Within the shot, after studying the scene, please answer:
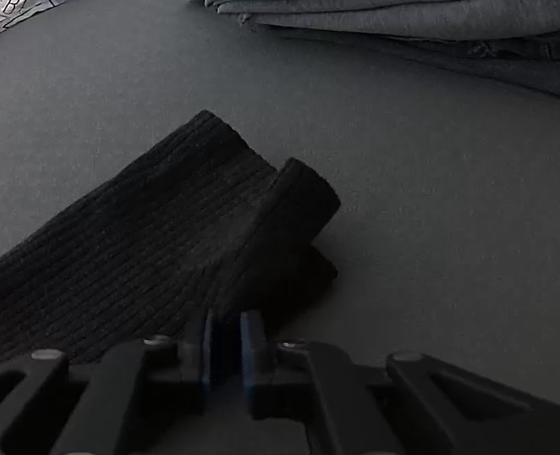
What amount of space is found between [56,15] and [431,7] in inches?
13.03

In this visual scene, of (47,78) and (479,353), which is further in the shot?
(47,78)

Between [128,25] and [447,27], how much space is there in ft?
0.793

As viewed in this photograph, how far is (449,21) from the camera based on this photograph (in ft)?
0.762

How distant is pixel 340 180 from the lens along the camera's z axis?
22.7cm

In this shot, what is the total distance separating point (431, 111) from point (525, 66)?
6.1cm

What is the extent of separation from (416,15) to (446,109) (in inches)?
2.00

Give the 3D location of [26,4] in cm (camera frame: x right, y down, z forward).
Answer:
(-23.3, -20.6, 40.2)

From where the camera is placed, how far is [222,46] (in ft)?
1.031

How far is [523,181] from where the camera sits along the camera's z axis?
21.1cm

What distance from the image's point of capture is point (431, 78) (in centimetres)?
26.3

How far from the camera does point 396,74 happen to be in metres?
0.270

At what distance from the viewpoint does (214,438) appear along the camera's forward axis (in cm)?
15.4

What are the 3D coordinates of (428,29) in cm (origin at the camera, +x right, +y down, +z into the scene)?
(7.8, -9.9, 24.2)

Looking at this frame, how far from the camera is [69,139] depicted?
276 mm

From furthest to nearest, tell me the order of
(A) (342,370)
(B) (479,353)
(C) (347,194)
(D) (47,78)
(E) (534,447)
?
(D) (47,78) → (C) (347,194) → (B) (479,353) → (A) (342,370) → (E) (534,447)

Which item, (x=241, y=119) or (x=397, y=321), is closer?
(x=397, y=321)

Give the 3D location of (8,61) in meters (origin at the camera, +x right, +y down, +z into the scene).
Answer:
(-0.218, -0.133, 0.358)

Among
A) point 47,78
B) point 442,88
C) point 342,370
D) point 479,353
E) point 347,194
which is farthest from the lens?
point 47,78

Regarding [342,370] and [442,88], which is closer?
[342,370]

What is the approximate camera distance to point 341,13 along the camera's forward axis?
0.265 metres

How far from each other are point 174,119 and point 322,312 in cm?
14.4

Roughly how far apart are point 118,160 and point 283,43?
128 millimetres
